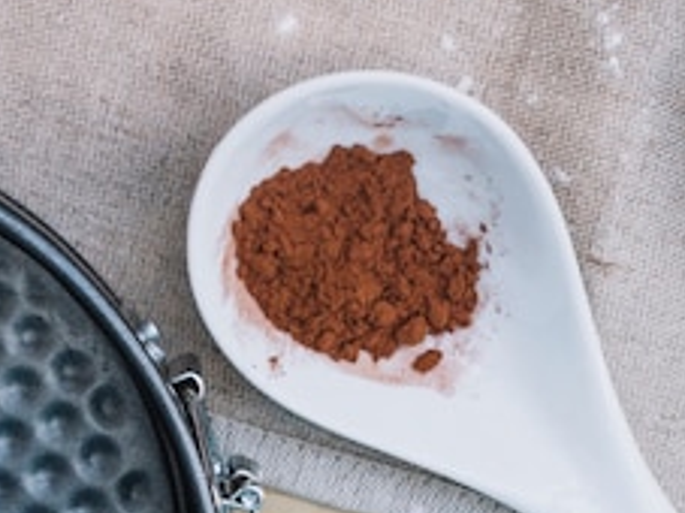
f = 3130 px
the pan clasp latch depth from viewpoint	60.7 centimetres
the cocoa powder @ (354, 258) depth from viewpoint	64.1 centimetres
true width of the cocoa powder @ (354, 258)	4.4 centimetres
